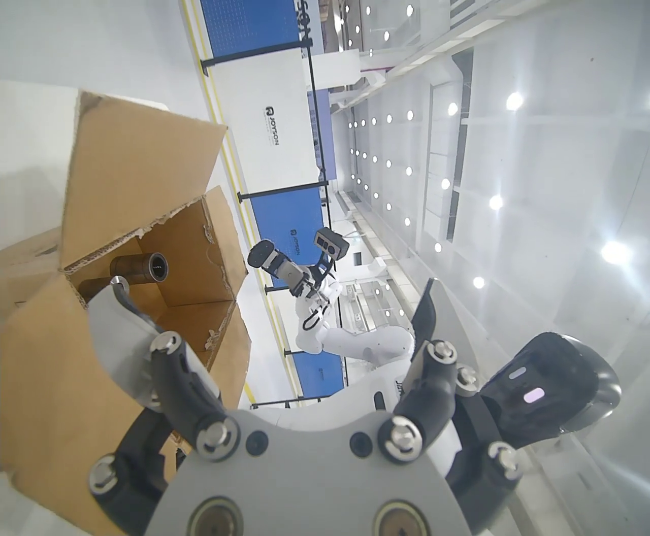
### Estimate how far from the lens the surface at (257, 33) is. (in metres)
Estimated at 2.180 m.

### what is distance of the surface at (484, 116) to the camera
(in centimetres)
Its depth is about 473.4 cm.

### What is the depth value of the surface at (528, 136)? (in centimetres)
The surface at (528, 136) sits about 409.1 cm away.

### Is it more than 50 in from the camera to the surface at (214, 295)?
No.

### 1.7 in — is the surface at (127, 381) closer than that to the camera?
No.

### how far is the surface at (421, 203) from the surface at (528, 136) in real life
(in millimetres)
roughly 2866 mm

